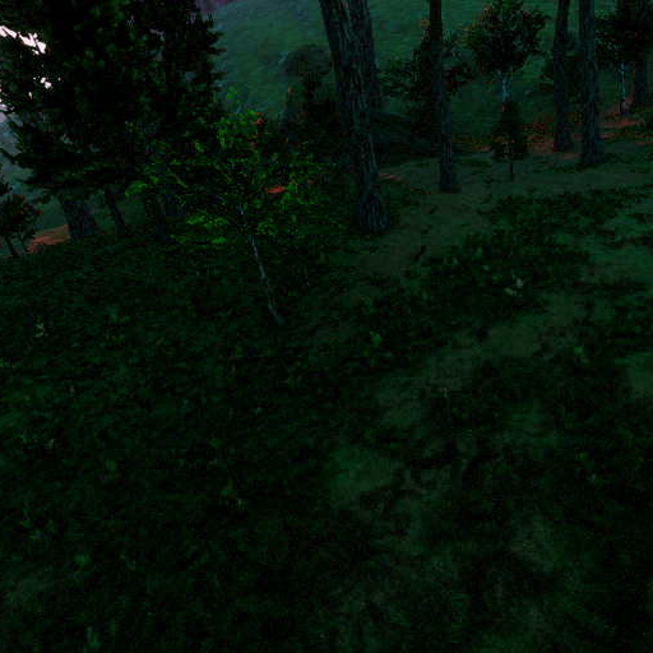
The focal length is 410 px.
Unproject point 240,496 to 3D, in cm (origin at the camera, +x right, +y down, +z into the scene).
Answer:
(-132, 264, 662)

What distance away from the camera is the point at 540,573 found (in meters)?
4.30

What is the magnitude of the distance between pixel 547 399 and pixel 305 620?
462cm

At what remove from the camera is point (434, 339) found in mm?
9303

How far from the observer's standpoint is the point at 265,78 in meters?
51.7

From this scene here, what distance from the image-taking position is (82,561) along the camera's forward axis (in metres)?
6.17

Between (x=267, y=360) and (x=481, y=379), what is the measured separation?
5.12 m

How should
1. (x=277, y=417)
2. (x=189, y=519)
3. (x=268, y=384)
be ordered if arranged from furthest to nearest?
(x=268, y=384) → (x=277, y=417) → (x=189, y=519)

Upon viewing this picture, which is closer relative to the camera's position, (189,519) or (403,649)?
(403,649)

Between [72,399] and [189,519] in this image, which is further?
[72,399]

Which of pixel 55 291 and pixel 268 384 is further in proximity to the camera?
pixel 55 291

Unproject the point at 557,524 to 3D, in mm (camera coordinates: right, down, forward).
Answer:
(2633, 2236, 4597)

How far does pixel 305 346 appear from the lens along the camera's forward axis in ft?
34.0

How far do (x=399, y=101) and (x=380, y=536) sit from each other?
147ft

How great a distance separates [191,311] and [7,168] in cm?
8905

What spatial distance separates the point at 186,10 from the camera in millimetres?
28530

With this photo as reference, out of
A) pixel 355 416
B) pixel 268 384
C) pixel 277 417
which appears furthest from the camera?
pixel 268 384

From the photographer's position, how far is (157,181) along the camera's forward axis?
963 centimetres

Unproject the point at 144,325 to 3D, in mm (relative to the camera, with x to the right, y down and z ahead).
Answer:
(-5263, -53, 12259)

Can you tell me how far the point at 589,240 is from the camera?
11908mm

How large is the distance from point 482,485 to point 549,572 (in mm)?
1269

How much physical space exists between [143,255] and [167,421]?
31.2 ft

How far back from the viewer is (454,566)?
4655 millimetres
